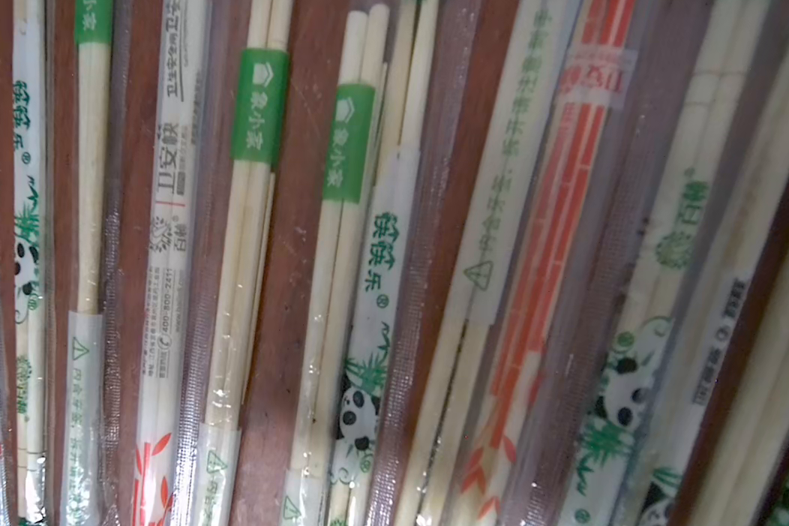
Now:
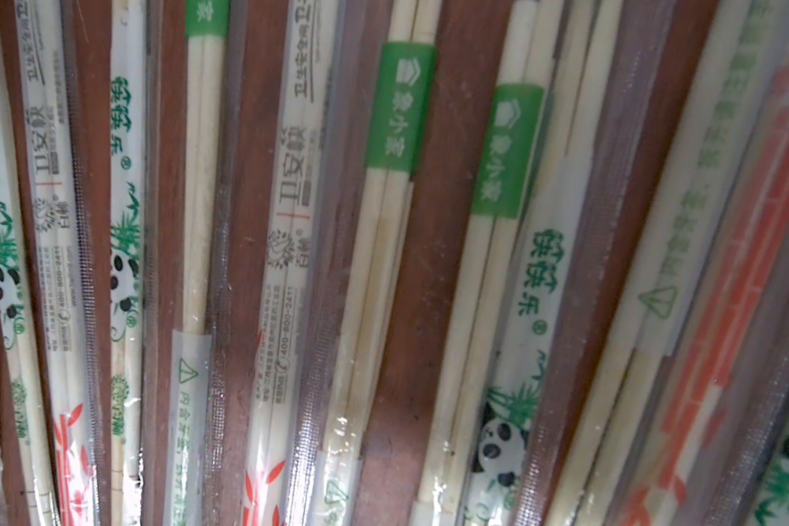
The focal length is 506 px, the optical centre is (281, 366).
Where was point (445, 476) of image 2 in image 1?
[310, 442]
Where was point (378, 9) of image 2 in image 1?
[239, 21]
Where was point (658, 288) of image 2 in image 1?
[478, 263]
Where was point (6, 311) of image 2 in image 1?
out of view
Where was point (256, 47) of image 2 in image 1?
[137, 54]
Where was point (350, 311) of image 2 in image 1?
[223, 291]
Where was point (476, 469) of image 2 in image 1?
[338, 435]
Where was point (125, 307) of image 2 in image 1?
[27, 291]
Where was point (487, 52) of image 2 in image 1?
[333, 58]
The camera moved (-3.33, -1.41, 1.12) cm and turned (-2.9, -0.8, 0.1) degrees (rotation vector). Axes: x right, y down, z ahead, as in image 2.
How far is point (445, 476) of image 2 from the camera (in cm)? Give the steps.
Match in image 1: (310, 442)
Lens distortion: small
Without the rotation = (310, 442) rotated by (2.9, 0.8, -0.1) degrees = (317, 416)
Parallax in x = 317 - 445 = -128 px
Pixels from centre = 317 - 281 = 36 px
Depth = (focal length · move right - pixels from centre · move ahead) / parallax = (506 · (-3.33) - 36 · 1.12) / (-128) = (-1684.98 - 40.32) / (-128) = -1725.3 / (-128) = 13.5 cm
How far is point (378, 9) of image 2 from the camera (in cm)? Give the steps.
Match in image 1: (239, 21)
Lens distortion: small, but non-square pixels can throw off triangulation
Depth by eye ≈ 12.0 cm
